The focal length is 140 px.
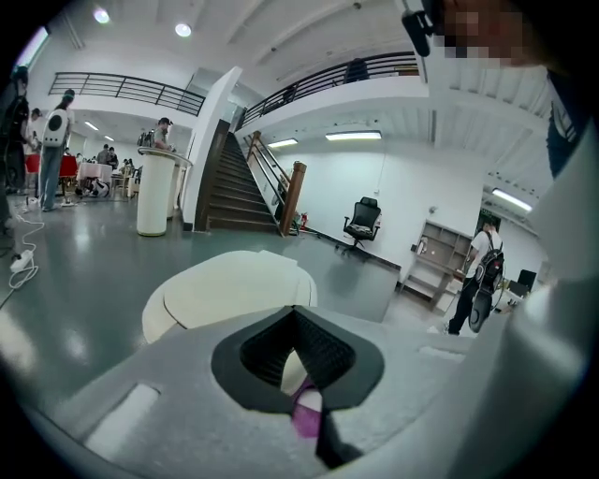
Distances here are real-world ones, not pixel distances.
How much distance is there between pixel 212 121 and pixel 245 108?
493.0cm

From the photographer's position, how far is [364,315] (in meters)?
0.839

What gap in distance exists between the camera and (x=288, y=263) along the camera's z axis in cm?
35.4

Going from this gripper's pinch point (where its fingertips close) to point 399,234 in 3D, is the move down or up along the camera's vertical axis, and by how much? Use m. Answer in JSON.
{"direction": "up", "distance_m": 0.100}

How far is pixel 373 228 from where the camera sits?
239.0 centimetres

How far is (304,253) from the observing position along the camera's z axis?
1.853 m

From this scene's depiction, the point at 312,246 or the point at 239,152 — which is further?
the point at 239,152

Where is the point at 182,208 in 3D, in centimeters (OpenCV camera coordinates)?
(-168.3, -42.7, 174.5)

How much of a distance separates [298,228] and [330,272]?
1.695 meters

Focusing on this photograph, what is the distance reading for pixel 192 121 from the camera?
3.281 metres

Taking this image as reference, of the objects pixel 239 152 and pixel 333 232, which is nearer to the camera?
pixel 333 232

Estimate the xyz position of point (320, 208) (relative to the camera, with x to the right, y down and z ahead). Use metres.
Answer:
(0.604, -0.710, 3.408)

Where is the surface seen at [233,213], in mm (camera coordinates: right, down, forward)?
(-947, -353, 2034)

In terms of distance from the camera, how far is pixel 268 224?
2330 millimetres

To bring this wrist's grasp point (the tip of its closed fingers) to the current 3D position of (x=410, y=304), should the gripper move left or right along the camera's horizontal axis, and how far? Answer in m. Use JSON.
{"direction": "right", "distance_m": 1.713}

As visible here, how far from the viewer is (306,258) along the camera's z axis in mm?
1677

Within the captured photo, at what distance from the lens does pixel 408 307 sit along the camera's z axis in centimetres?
158.5

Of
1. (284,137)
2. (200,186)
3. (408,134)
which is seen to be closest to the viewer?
(200,186)

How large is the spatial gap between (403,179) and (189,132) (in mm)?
6491

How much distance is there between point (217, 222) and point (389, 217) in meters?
2.858

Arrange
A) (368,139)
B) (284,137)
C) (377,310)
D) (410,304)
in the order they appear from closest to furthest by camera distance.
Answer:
(377,310), (410,304), (368,139), (284,137)

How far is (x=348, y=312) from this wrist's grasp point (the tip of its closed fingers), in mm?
933

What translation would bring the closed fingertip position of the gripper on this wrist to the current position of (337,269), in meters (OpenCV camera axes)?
(0.473, 0.330, 1.472)

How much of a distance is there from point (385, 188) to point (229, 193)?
2881mm

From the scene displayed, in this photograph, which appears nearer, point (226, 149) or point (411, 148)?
point (411, 148)

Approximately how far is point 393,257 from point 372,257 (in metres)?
0.409

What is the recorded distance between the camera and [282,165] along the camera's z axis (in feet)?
14.329
